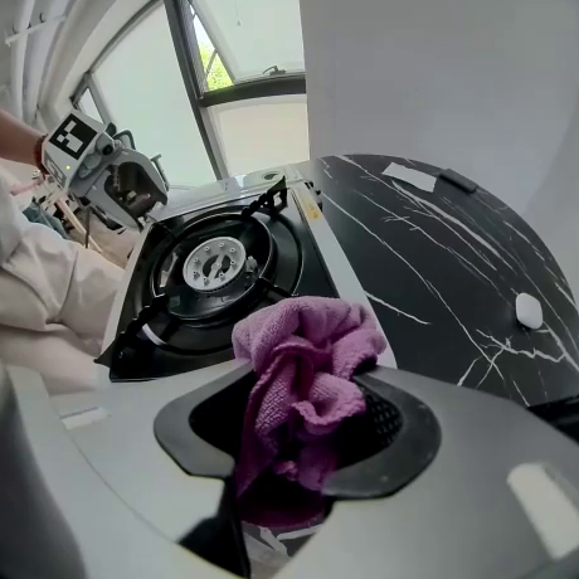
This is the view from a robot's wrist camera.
Prompt: Does the round burner measure wider than 9 cm across? Return a boolean.
Response: false

Prompt: Camera-to-cloth range (cm)? Answer in a sentence.
Response: The cloth lies at roughly 8.4 cm from the camera.

